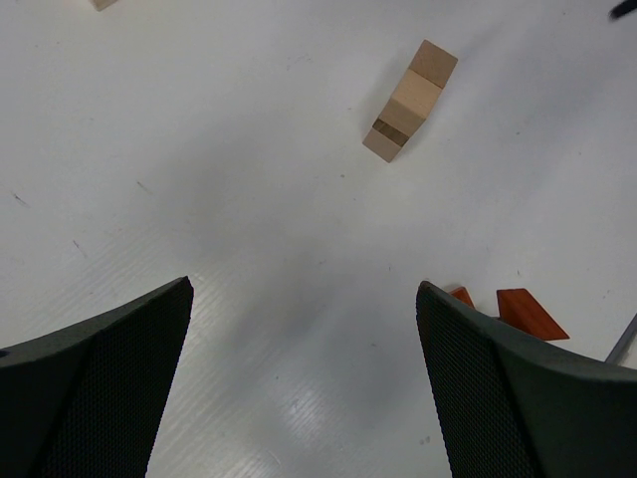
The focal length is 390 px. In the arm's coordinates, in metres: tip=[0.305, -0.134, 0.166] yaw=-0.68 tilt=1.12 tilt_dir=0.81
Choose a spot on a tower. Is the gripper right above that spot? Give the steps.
Tower: pixel (412, 101)
Spot straight below the gripper: (279, 310)
Gap right in the picture ≈ 0.085 m
Gap up in the picture ≈ 0.142 m
Picture right, in the arm's axes = (cos(yaw), sin(yaw)) = (cos(-0.68), sin(-0.68)) = (0.778, -0.629)
Picture up, in the arm's axes = (-sin(yaw), cos(yaw)) = (0.629, 0.778)
Move = gap right × picture right + gap up × picture up = 0.085 × (0.778, -0.629) + 0.142 × (0.629, 0.778) = (0.155, 0.057) m
Goal = tip + move = (0.305, -0.134) + (0.155, 0.057) = (0.460, -0.077) m
Length of the move = √(0.155² + 0.057²) = 0.165 m
Lined up (within 0.02 m)? 0.165 ≥ 0.02, so no
